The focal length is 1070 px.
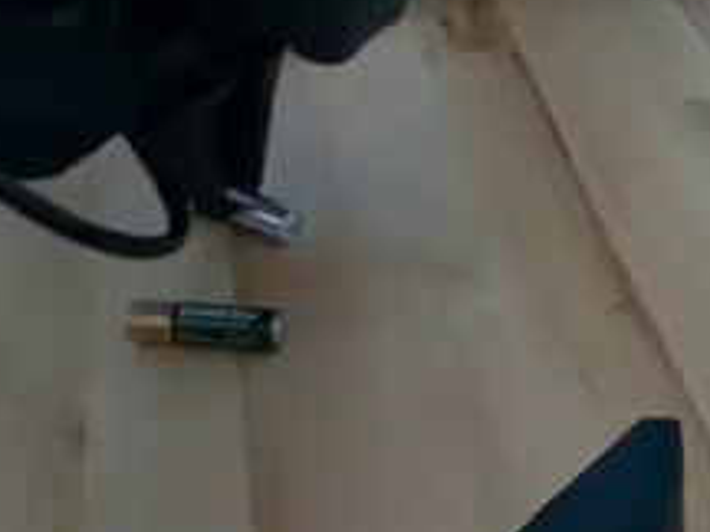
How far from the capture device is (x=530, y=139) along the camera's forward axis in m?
0.457

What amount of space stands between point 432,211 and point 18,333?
148 mm

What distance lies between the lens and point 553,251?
398 mm

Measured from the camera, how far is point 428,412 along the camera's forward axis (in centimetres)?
34.5

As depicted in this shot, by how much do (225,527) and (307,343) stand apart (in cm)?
7.5

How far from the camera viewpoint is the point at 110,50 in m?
0.336

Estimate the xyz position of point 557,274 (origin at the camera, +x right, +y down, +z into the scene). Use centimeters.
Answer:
(7.4, 0.3, 38.8)

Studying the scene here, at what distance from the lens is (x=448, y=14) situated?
54.9cm

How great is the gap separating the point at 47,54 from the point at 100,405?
0.109 metres

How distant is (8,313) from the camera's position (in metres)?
0.403

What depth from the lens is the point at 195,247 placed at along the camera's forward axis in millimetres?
419

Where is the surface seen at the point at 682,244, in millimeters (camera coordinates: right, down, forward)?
(124, -8, 394)

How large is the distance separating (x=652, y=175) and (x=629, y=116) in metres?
0.047

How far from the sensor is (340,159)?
45.8cm

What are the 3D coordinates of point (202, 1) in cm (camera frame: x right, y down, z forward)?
(-4.2, -7.8, 34.0)

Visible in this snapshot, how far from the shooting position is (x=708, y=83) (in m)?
0.480

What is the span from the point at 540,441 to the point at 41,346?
0.554 ft
